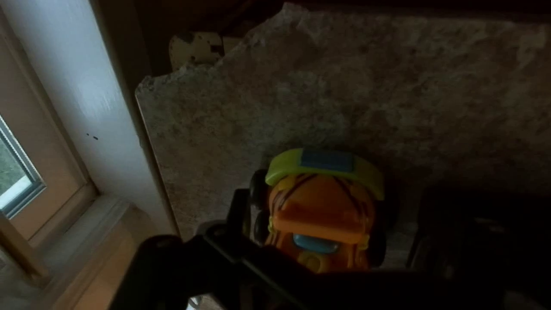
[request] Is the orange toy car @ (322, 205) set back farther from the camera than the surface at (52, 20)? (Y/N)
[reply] N
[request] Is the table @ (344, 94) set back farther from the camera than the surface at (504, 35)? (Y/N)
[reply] Y
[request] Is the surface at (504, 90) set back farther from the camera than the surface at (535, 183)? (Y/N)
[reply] N
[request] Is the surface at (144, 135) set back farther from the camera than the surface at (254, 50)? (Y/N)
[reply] Y
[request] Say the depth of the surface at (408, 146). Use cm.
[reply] Roughly 19.2 cm from the viewpoint.
